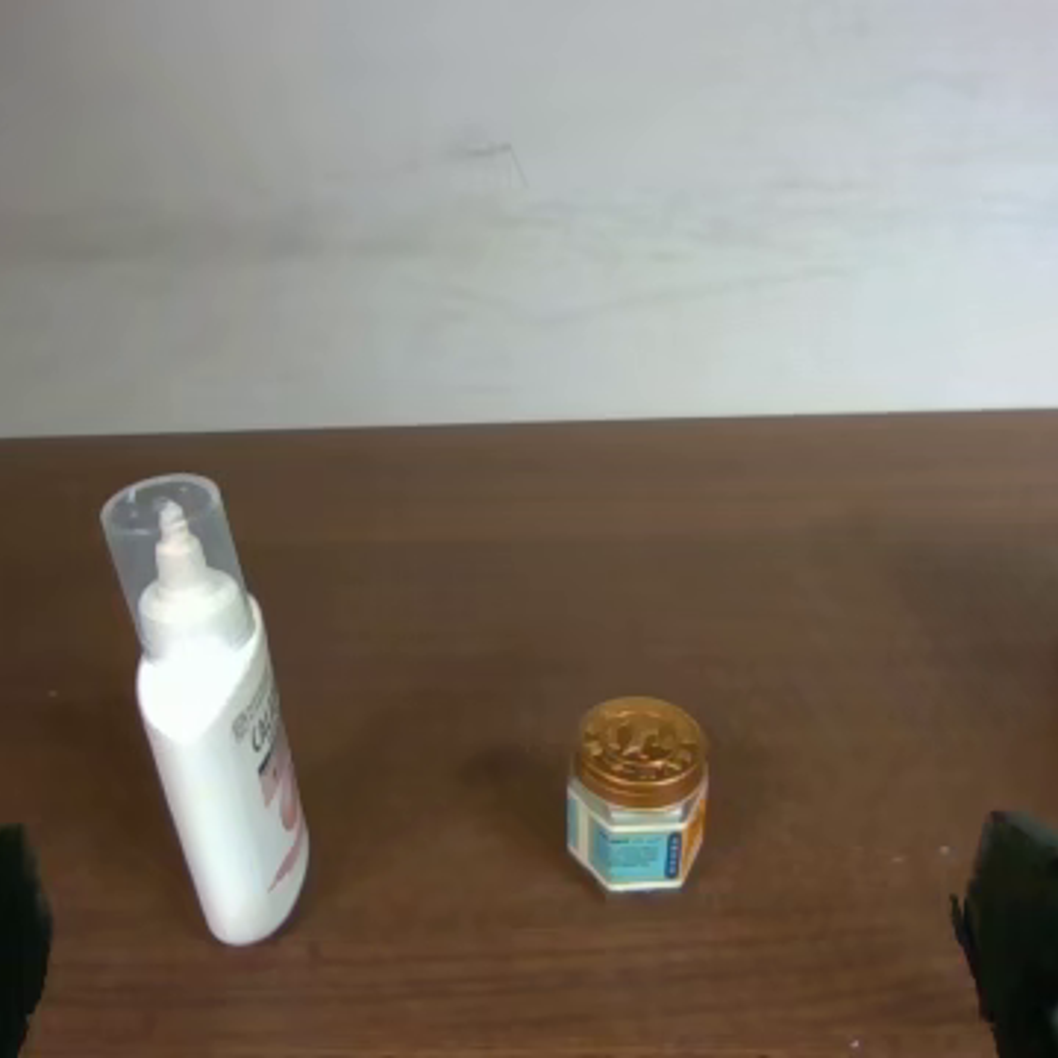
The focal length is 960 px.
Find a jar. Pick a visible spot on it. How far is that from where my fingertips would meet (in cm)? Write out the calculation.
Where the fingertips would meet: at (506, 869), depth ~ 9.5 cm
Jar: at (639, 768), depth ~ 28.1 cm
Forward = object depth - fingertip depth = 28.1 - 9.5 = 18.6 cm
Right of the fingertips ~ 3.7 cm
Down from the fingertips ~ 3.6 cm
Straight-line distance = sqrt(forward**2 + right**2 + down**2) = sqrt(18.6**2 + 3.7**2 + 3.6**2) = 19.3 cm
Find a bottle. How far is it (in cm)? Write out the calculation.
Pixel: (207, 686)
Edge pixels: (146, 722), (275, 695)
Apparent size = sqrt((275 - 146)**2 + (722 - 695)**2) = 132 px
Actual size ~ 3.3 cm
Depth = focal length * actual size / apparent size = 960 * 3.3 / 132 = 24.0 cm
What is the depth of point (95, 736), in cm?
37.6
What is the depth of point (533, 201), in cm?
55.7
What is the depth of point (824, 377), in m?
0.61
